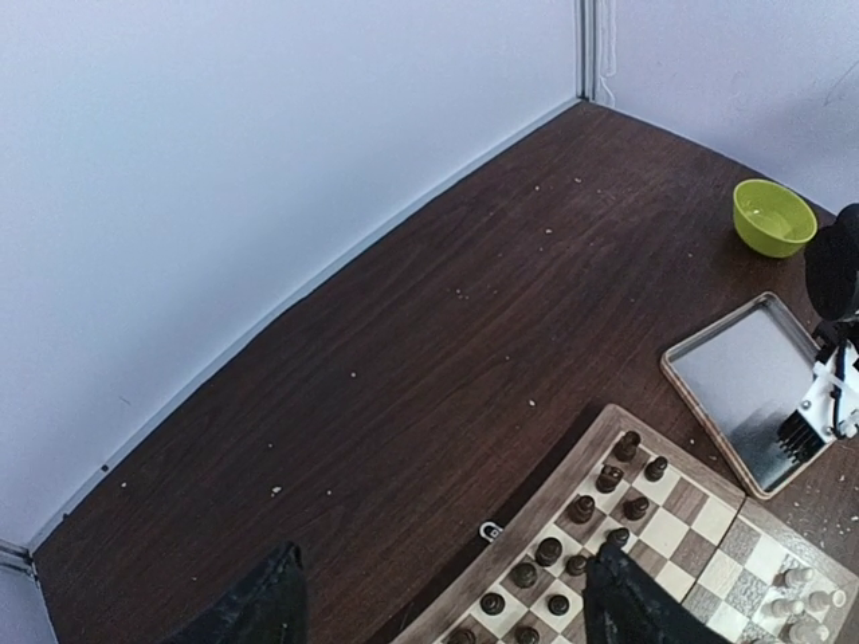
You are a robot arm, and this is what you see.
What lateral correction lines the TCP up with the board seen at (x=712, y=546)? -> Right 20.2 cm
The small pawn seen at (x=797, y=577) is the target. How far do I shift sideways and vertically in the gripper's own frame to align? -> Right 27.0 cm, then down 17.9 cm
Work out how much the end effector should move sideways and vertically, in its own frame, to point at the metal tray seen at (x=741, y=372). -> Right 28.9 cm, then down 10.0 cm
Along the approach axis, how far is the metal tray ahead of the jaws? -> 26.7 cm
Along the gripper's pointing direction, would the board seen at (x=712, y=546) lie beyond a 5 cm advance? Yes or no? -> Yes
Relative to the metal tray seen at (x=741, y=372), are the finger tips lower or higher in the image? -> Lower
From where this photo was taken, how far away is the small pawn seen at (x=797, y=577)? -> 23.6 cm
